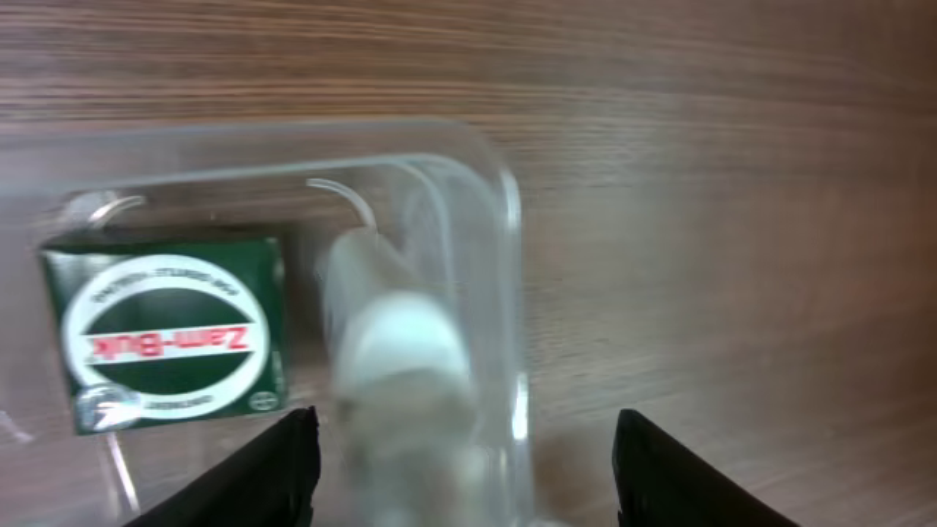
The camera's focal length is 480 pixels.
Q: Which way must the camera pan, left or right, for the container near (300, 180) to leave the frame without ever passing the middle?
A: right
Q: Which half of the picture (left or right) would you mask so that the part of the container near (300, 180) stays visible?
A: right
